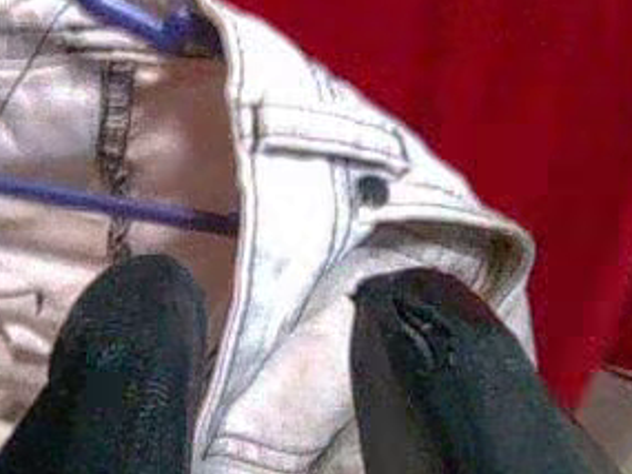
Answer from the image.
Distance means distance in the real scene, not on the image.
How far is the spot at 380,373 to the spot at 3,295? ~191 mm
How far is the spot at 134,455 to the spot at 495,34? ~285 mm
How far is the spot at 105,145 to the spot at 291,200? ~72 mm
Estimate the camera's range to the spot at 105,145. ~230 mm
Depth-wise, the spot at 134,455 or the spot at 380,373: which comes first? The spot at 134,455
